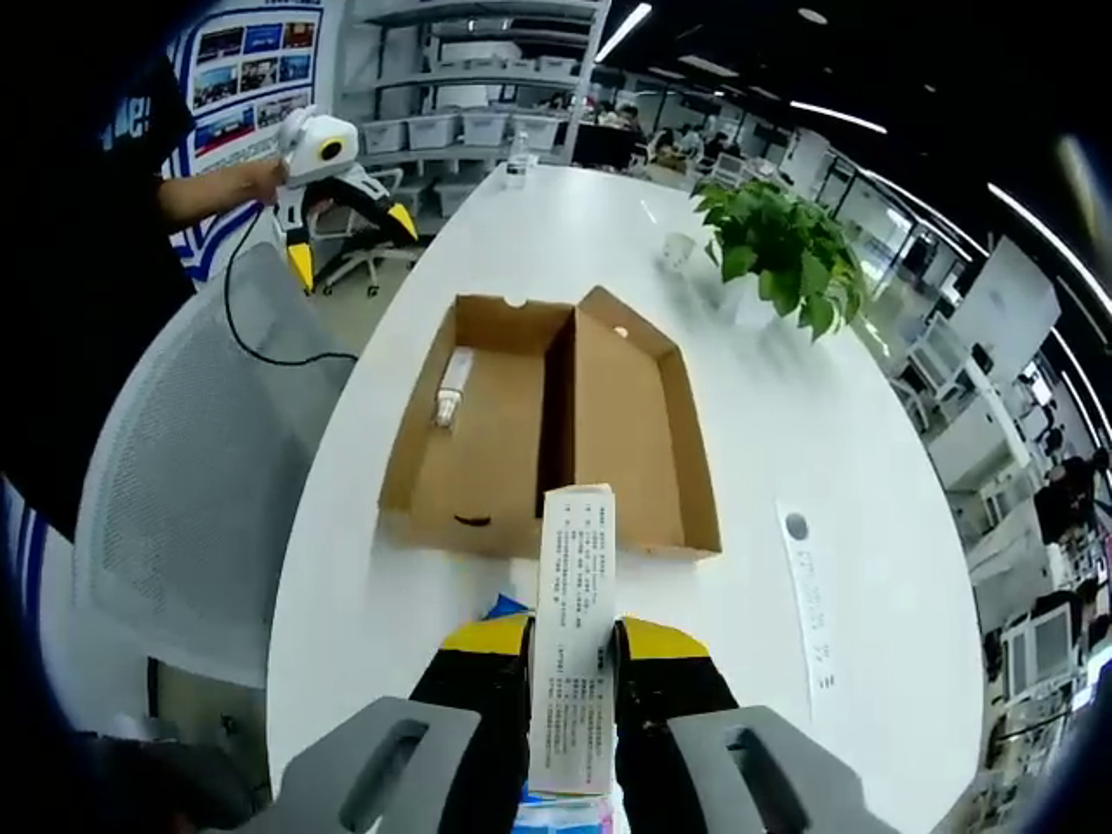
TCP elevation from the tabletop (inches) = 8.2
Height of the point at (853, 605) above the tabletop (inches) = 0.0
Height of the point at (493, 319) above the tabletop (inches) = 2.3
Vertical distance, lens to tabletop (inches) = 13.4
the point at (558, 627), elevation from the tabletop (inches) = 8.6
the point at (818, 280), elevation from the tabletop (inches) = 7.7
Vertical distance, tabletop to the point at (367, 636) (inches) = 0.0
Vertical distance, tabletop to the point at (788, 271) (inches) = 6.9
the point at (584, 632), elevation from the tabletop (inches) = 8.6
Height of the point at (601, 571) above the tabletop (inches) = 8.6
